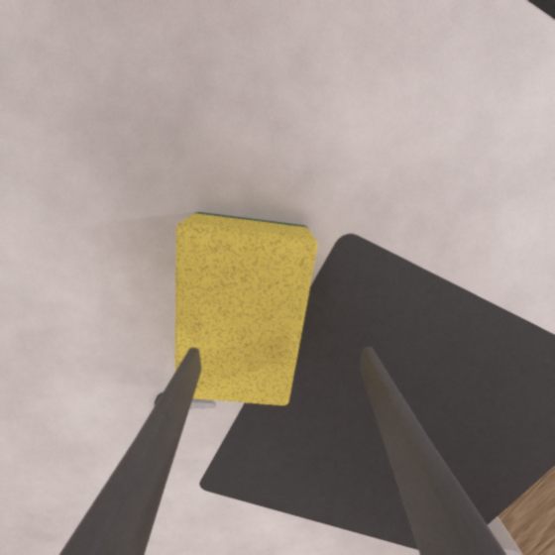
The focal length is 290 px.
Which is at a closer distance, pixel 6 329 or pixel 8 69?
pixel 8 69

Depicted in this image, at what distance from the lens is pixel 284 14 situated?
5.65 inches

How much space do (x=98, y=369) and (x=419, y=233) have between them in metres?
0.244

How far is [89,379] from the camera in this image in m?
0.217

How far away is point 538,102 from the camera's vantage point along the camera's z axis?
161mm

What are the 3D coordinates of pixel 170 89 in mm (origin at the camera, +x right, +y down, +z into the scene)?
(-56, -99, 153)

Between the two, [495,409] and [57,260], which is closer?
[57,260]

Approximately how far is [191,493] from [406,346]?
9.14 inches

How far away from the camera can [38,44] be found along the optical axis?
5.68 inches

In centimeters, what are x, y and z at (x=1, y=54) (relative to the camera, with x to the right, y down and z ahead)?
(-13.8, -11.2, 14.5)

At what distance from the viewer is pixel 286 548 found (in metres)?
0.300

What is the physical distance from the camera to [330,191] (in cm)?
17.4

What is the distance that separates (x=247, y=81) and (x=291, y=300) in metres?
0.118

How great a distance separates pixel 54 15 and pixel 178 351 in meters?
0.178

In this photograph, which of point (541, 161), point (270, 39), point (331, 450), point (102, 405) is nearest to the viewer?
point (270, 39)

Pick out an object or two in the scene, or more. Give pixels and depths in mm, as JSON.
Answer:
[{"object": "sponge", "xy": [242, 303], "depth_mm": 157}]

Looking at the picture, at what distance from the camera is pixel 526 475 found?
272mm

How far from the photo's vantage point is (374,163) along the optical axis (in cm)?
17.0
